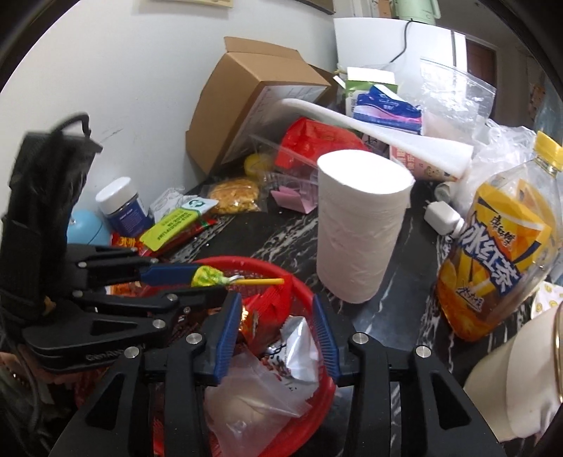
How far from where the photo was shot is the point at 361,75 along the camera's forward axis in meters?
0.381

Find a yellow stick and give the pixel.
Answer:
[260,281]

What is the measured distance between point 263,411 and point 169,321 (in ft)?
0.234

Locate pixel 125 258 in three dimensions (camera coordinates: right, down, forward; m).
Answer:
(-0.121, 0.015, 0.142)

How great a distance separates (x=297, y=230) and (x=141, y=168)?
31.2 cm

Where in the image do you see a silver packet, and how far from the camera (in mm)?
(299, 345), 126 mm

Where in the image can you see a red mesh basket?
(304,297)

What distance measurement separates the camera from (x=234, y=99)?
261 millimetres

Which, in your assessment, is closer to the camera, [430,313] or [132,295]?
[430,313]

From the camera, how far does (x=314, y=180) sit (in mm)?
299

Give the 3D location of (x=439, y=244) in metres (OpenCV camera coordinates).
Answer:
(0.227, 0.006, 0.241)

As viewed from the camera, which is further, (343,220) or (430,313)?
(430,313)

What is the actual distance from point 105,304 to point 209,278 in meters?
0.084

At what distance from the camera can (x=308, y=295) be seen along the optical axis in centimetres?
15.5

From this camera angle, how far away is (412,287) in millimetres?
204

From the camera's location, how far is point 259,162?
14.36 inches

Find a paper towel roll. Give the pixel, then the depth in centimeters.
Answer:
[359, 225], 14.1 centimeters

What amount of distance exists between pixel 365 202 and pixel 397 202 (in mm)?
23

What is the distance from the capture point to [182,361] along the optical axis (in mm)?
62

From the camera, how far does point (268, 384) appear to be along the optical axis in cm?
10.7

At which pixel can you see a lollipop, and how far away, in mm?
(208,276), 161 mm

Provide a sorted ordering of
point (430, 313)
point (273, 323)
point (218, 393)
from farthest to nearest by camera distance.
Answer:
1. point (430, 313)
2. point (273, 323)
3. point (218, 393)

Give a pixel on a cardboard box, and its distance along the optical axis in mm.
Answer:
(253, 102), 265 mm
